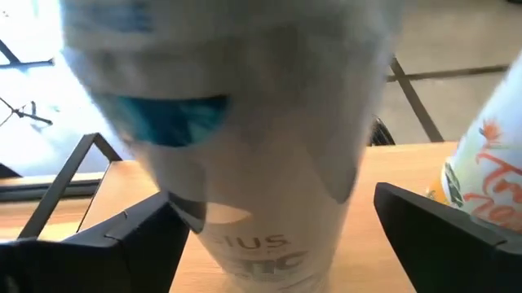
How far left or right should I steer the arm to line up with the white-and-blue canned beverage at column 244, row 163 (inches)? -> About 0.6 in left, I think.
